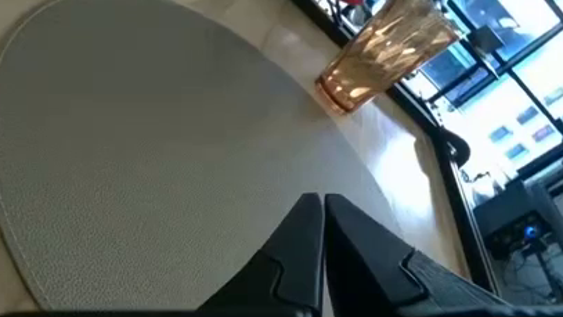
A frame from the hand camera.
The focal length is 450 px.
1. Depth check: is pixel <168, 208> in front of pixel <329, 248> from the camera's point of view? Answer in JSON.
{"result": false}
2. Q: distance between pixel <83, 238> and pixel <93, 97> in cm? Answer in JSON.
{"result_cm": 9.6}
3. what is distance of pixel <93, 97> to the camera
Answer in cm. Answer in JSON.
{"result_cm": 27.0}
